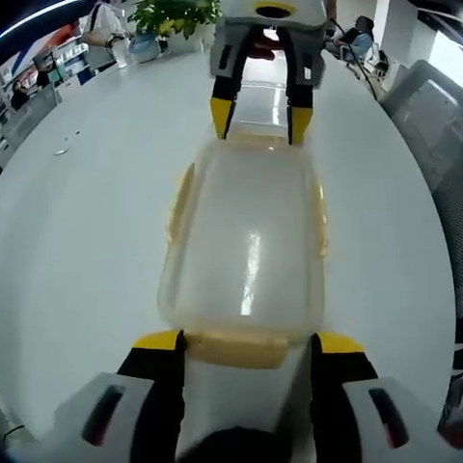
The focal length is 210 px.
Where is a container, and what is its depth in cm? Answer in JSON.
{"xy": [241, 285], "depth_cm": 13.6}
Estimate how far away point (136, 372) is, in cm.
6.1
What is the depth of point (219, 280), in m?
0.137
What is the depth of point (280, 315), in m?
0.127
